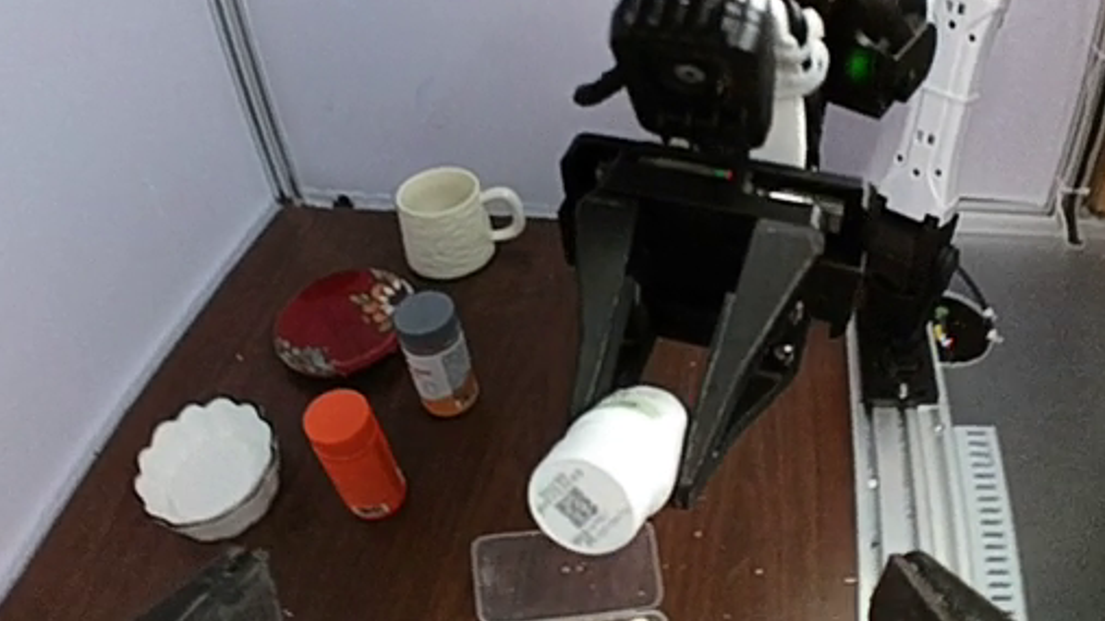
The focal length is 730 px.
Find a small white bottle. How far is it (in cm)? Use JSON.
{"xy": [609, 473], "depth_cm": 14.4}
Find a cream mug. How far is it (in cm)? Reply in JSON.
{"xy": [445, 223], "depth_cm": 74.3}
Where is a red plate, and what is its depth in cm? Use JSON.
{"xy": [334, 332], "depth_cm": 72.6}
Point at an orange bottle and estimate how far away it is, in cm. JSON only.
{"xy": [347, 441], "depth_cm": 48.9}
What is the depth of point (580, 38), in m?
0.783
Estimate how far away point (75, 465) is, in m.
0.599
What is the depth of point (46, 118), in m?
0.590
